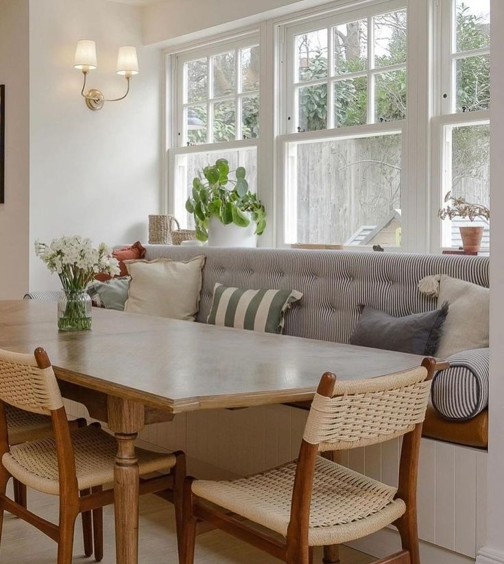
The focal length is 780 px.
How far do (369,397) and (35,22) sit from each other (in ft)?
13.6

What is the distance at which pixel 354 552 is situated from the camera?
8.61 feet

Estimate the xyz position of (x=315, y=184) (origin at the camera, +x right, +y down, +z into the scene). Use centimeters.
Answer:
(37, -57, 453)

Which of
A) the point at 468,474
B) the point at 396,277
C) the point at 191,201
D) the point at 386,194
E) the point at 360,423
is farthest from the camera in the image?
the point at 191,201

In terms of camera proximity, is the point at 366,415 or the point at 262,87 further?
the point at 262,87

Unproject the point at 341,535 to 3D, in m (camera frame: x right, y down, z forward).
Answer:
(0.20, 0.56, 1.71)

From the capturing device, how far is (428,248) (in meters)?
3.89

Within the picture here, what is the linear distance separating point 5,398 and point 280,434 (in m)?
1.13

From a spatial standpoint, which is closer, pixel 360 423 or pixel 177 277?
pixel 360 423

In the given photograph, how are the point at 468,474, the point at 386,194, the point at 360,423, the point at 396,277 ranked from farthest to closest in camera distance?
1. the point at 386,194
2. the point at 396,277
3. the point at 468,474
4. the point at 360,423

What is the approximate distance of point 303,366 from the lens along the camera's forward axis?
6.76 ft

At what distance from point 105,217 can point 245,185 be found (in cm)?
114

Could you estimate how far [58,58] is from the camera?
508cm

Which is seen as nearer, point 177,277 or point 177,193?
point 177,277

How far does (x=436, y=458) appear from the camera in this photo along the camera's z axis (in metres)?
2.38

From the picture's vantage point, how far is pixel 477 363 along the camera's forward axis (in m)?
2.36

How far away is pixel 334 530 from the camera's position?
5.58 feet

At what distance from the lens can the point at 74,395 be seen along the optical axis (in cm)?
216

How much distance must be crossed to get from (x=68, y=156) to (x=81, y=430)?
123 inches

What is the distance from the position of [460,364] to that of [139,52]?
3906mm

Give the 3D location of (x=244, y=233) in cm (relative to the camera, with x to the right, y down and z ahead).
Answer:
(-5, -29, 469)

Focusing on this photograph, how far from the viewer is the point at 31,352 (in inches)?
90.8

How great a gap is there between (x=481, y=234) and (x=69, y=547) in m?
2.27
